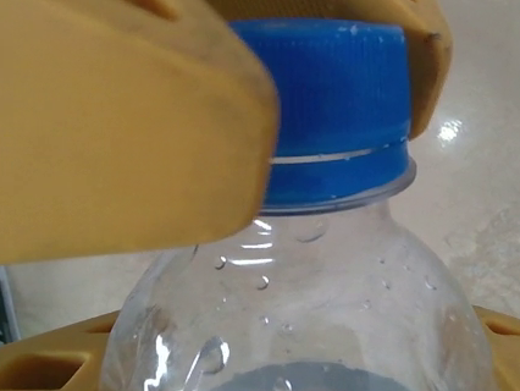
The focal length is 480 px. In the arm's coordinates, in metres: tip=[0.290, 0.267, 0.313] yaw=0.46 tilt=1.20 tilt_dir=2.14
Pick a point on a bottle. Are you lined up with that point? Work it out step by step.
Bottle: pixel (315, 330)
Going straight down, the gripper lands at: (307, 327)
Offset right in the picture ≈ 0.009 m
Offset up in the picture ≈ -0.011 m
Picture right, in the arm's axes = (cos(yaw), sin(yaw)) = (cos(0.46), sin(0.46)) = (0.896, 0.444)
Picture up, in the arm's axes = (-sin(yaw), cos(yaw)) = (-0.444, 0.896)
Move = offset right * picture right + offset up * picture up = 0.009 * (0.896, 0.444) + (-0.011) * (-0.444, 0.896) = (0.013, -0.006) m
Target = tip + move = (0.290, 0.267) + (0.013, -0.006) = (0.303, 0.261) m
Length of the move = sqrt(0.013^2 + (-0.006)^2) = 0.014 m
Lined up (within 0.02 m)? 0.014 < 0.02, so yes
